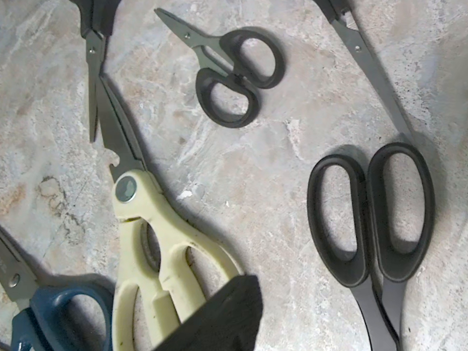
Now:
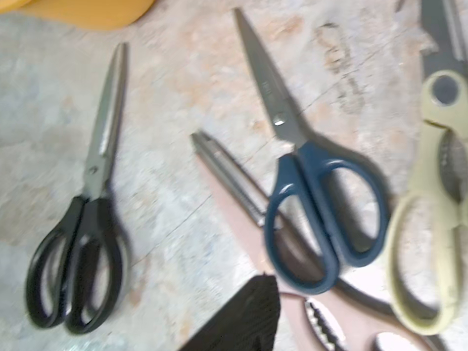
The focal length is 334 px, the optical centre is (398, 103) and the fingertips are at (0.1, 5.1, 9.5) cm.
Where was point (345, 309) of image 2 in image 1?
out of view
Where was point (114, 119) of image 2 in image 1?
out of view
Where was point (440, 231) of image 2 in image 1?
[146, 305]
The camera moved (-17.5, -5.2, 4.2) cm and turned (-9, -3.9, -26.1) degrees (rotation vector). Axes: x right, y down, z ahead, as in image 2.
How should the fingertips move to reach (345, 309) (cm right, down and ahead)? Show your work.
Match in image 1: out of view, so can't triangulate
Estimated depth ≈ 17.3 cm
Right of the camera ≈ -2.7 cm
Down from the camera ≈ 10.0 cm
Offset = (right, down, depth) − fingertips = (-2.7, 10.0, 17.3) − (0.1, 5.1, 9.5) = (-2.8, 4.9, 7.8) cm
Between the fingers? no
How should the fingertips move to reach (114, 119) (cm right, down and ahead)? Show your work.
Match in image 1: out of view, so can't triangulate
Estimated depth ≈ 21.8 cm
Right of the camera = (x − centre x) × depth / focal length = (114 − 398) × 21.8 / 334 = -18.5 cm
Down from the camera = (y − centre y) × depth / focal length = (119 − 103) × 21.8 / 334 = 1.0 cm
Offset = (right, down, depth) − fingertips = (-18.5, 1.0, 21.8) − (0.1, 5.1, 9.5) = (-18.6, -4.1, 12.3) cm
Between the fingers? no
